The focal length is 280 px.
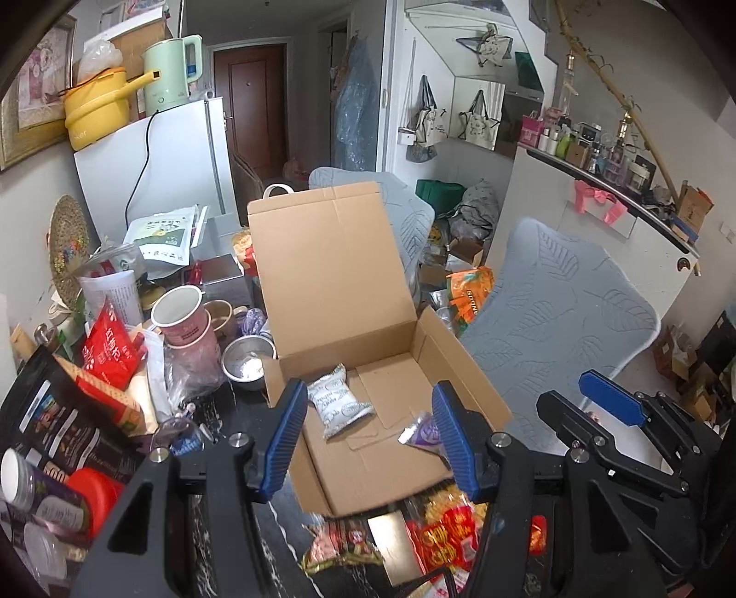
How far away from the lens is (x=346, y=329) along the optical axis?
0.423 meters

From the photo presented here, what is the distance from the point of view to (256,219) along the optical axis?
1.310 feet

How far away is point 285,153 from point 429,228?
3.550 metres

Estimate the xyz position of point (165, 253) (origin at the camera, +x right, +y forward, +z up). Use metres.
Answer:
(-0.420, 0.472, 0.120)

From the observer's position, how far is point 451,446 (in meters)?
0.084

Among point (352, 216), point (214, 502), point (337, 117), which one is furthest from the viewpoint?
point (337, 117)

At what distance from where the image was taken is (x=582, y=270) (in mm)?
511

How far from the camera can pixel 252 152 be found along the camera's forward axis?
118.30 inches

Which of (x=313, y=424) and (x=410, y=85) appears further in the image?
(x=410, y=85)

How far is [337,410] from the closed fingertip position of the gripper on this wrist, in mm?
276

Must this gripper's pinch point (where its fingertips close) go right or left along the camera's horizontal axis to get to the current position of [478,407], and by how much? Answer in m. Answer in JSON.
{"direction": "right", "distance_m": 0.152}

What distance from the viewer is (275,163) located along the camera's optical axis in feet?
10.759

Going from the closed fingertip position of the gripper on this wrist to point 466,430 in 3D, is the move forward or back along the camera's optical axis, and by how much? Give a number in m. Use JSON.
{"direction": "back", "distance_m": 0.050}

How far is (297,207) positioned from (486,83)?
2.344 meters

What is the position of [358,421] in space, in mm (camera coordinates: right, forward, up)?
(-13, 412, -169)

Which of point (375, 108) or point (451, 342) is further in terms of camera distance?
point (375, 108)

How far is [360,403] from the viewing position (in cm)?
39.7

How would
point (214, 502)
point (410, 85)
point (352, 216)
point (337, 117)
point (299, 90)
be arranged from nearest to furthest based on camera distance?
point (214, 502)
point (352, 216)
point (410, 85)
point (337, 117)
point (299, 90)

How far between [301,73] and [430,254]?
2620mm

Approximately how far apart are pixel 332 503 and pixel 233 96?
3.817 metres

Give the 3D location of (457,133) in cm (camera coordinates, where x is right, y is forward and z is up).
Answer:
(71.8, 183.5, 141.2)

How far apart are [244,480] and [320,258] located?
382 millimetres

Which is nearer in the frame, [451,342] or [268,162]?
[451,342]

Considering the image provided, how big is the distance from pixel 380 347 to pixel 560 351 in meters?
0.440

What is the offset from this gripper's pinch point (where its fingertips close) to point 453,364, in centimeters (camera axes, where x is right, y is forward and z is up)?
(12.6, 26.1, -4.2)

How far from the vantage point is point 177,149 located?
58.6cm

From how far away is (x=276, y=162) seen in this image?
327.1 cm
